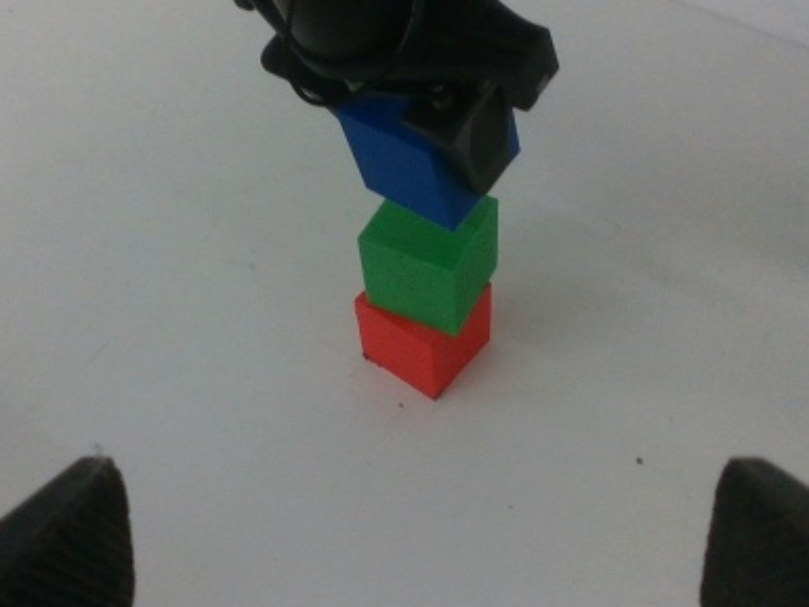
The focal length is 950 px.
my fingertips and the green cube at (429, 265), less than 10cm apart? no
